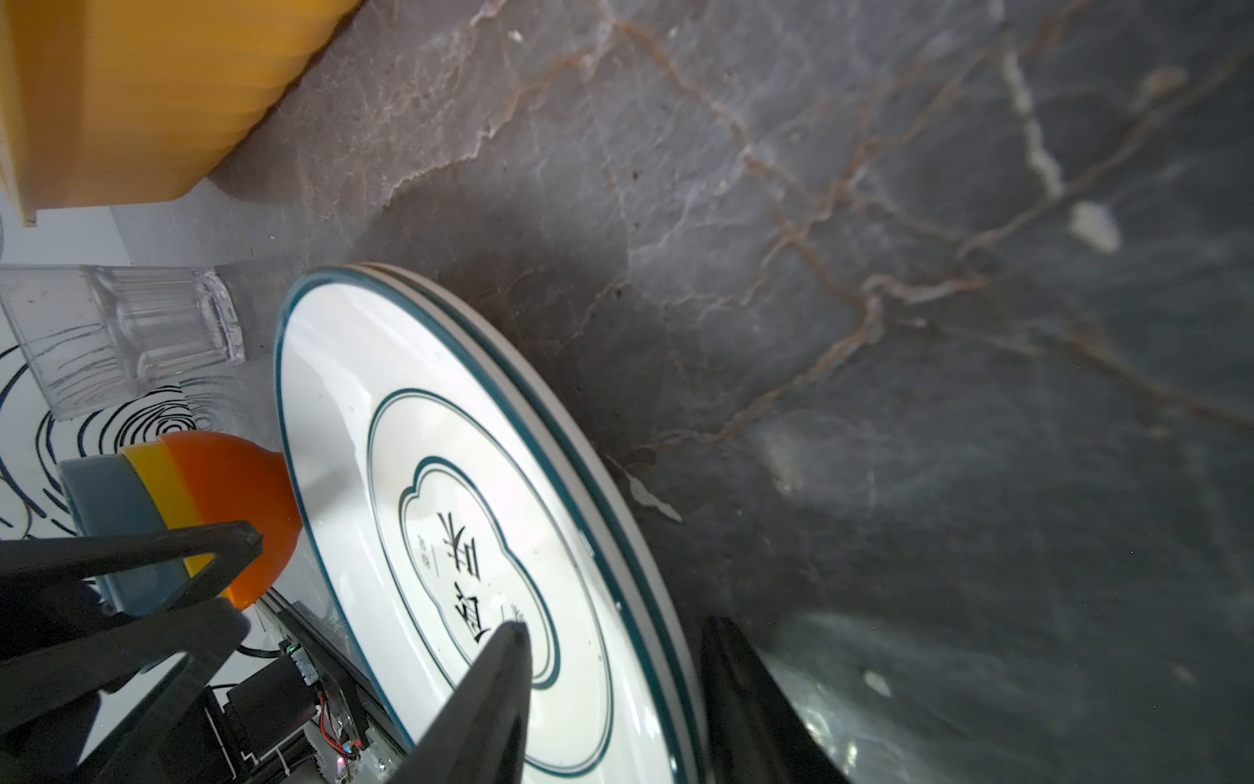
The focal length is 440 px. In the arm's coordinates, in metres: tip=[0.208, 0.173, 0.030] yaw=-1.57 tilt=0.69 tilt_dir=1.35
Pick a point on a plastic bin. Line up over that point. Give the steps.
Plastic bin: pixel (135, 102)
Spot straight below the gripper: (663, 578)
Error right in the image ≈ -0.145 m
Error up in the image ≈ 0.110 m
Image right, in the arm's axes = (cos(yaw), sin(yaw)) = (cos(-1.57), sin(-1.57)) = (0.001, -1.000)
Image up, in the arm's axes = (-sin(yaw), cos(yaw)) = (1.000, 0.001)
Move = error right * image right + error up * image up = -0.145 * (0.001, -1.000) + 0.110 * (1.000, 0.001) = (0.110, 0.145) m
Goal = tip + move = (0.208, 0.173) + (0.110, 0.145) = (0.318, 0.318) m
Distance to move = sqrt(0.110^2 + 0.145^2) = 0.182 m
Lined up before the move (within 0.02 m)? 0.182 >= 0.02, so no
